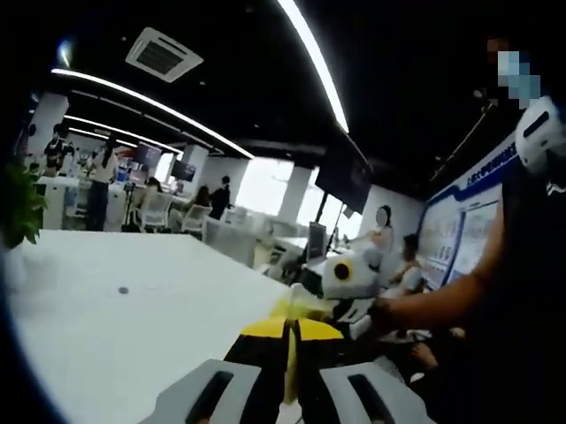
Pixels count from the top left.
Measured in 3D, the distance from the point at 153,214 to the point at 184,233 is 2.3 ft.
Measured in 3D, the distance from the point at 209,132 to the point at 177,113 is 3.4 ft.
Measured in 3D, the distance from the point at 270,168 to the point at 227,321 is 17.3 ft.
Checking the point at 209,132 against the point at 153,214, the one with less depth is the point at 153,214.
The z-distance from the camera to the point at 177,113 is 8.8 ft.
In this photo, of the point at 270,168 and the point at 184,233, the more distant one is the point at 270,168.
